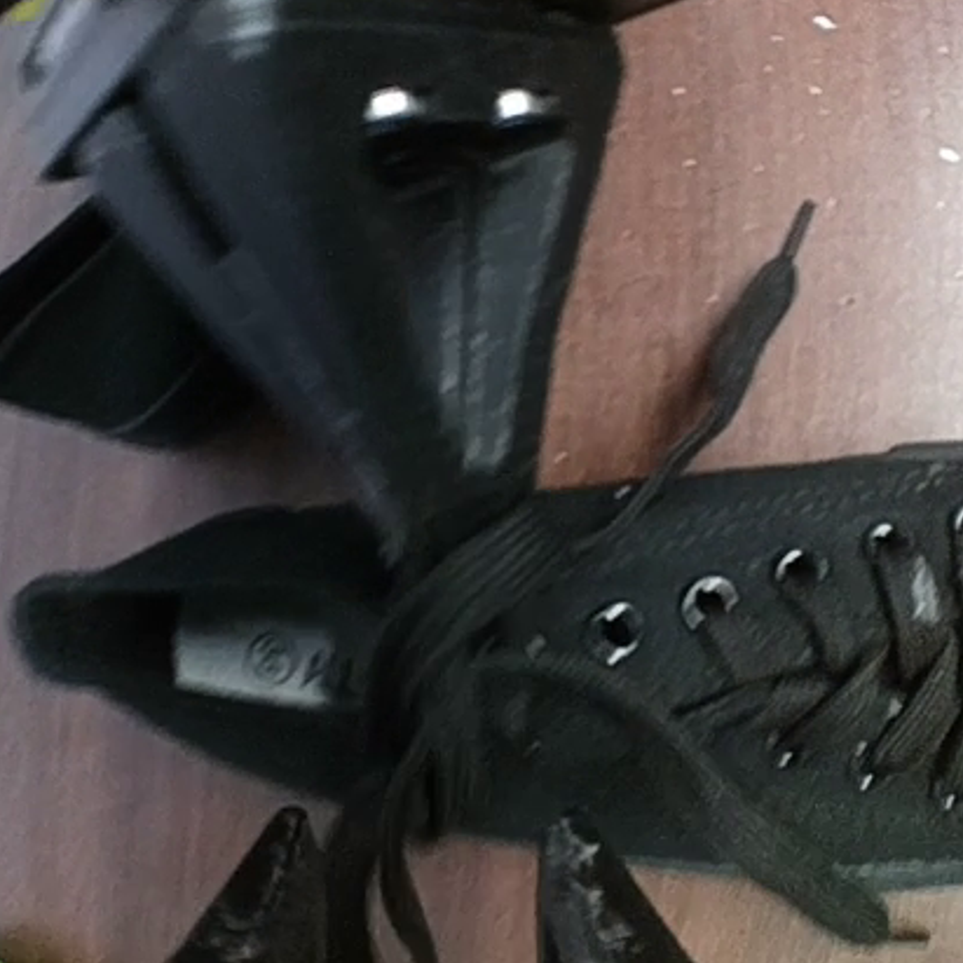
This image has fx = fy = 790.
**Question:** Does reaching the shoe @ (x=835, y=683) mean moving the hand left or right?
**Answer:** Right

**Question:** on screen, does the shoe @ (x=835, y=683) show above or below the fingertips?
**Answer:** Above

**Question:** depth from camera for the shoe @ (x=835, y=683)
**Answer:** 0.111 meters

